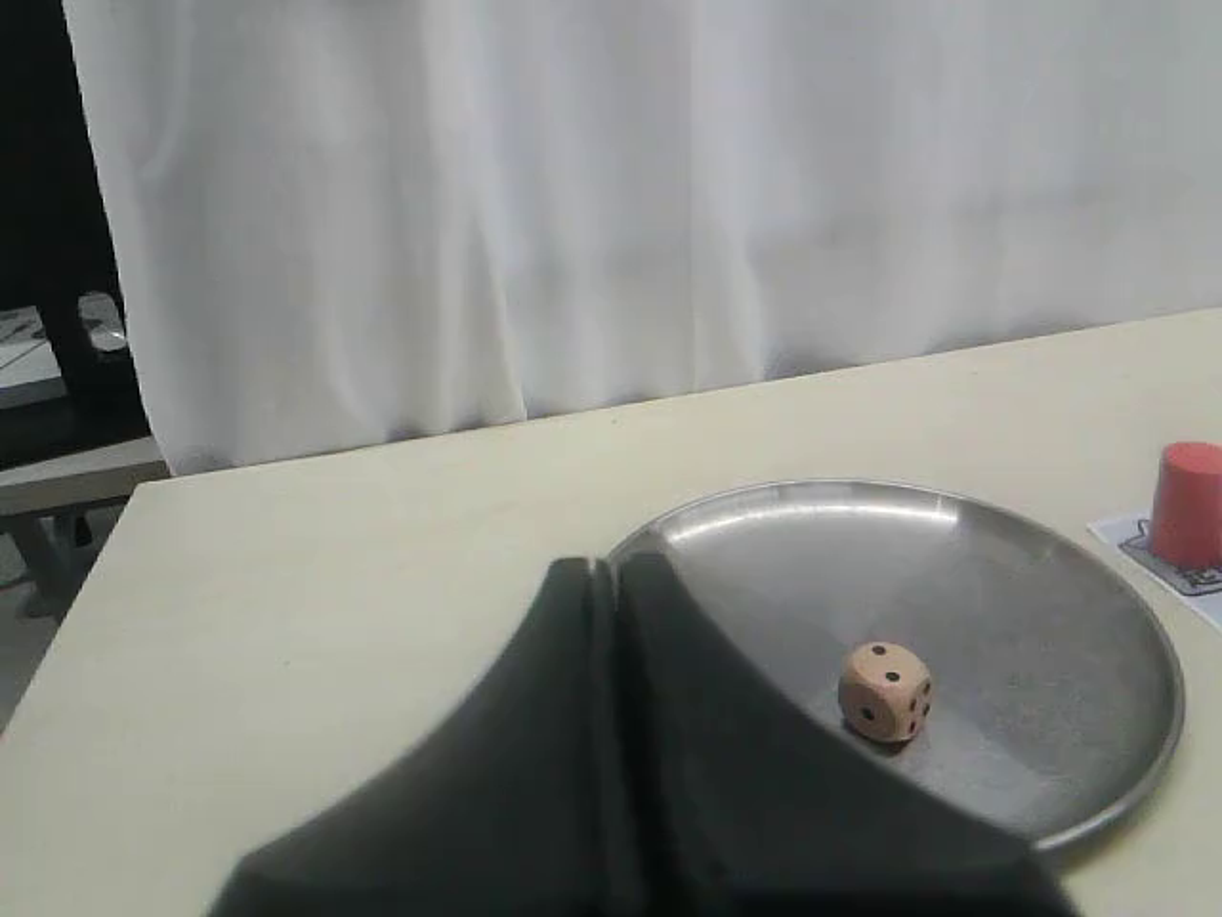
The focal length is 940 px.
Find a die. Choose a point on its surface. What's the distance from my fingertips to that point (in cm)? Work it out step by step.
Where the fingertips would meet: at (620, 666), depth ≈ 12.0 cm
Die: at (884, 692), depth ≈ 36.8 cm
Forward = object depth − fingertip depth = 36.8 − 12.0 = 24.8 cm
Right of the fingertips ≈ 10.6 cm
Down from the fingertips ≈ 7.6 cm
Distance = √(forward² + right² + down²) = √(24.8² + 10.6² + 7.6²) = 28.0 cm
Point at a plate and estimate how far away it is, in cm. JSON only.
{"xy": [1070, 812], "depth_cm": 33.7}
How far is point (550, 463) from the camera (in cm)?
63.4
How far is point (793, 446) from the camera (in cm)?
62.7
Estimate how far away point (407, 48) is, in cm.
57.1
